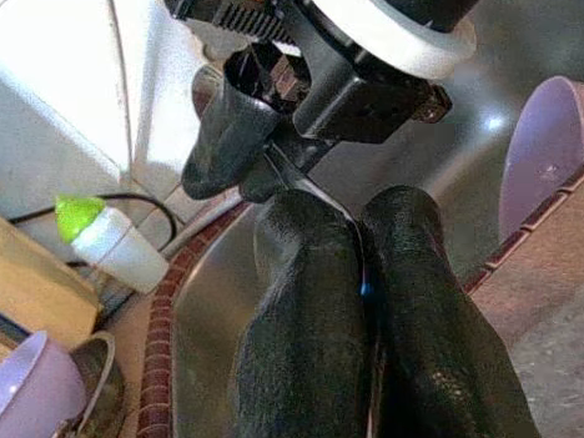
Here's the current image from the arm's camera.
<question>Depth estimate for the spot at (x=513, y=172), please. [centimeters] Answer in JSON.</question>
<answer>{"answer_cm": 36.5}</answer>
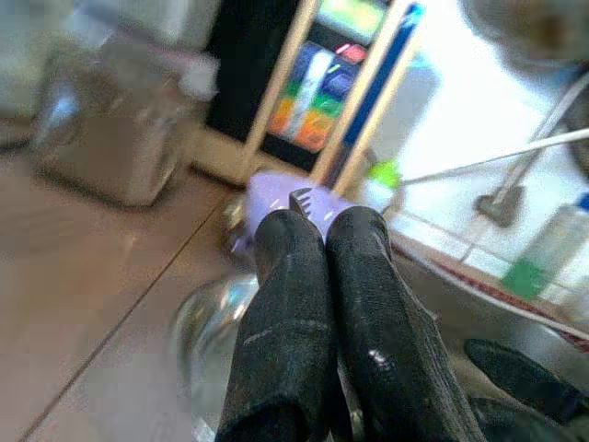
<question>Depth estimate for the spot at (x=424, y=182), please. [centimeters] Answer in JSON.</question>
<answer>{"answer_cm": 60.8}</answer>
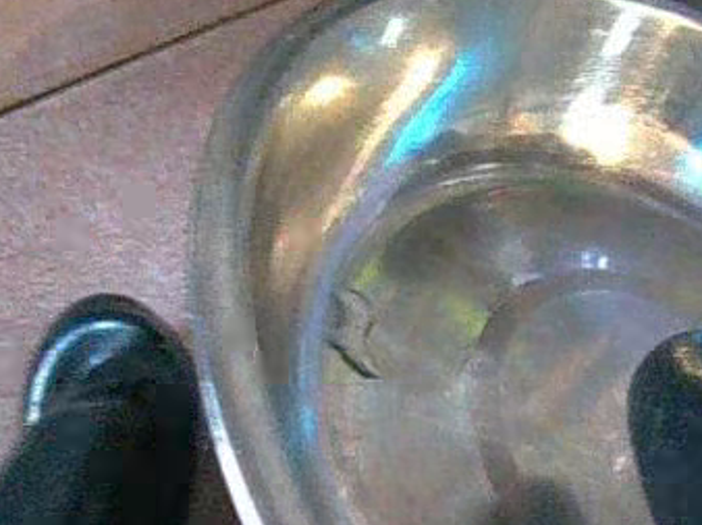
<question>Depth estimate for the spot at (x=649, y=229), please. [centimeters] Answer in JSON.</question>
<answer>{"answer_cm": 16.5}</answer>
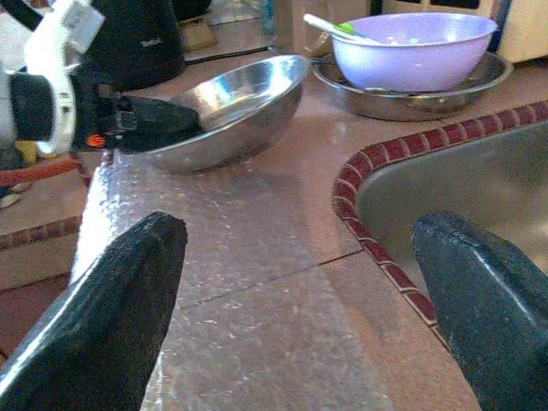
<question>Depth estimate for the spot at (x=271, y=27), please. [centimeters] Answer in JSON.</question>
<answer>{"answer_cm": 66.4}</answer>
